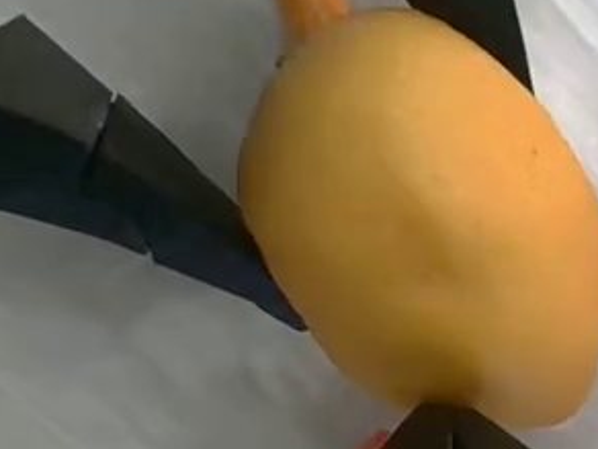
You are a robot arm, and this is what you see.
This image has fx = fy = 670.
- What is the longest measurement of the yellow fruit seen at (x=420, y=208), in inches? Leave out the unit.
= 2.9
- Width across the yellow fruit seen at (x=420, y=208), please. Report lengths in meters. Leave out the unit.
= 0.048
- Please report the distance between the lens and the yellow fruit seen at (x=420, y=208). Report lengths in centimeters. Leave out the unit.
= 9.1
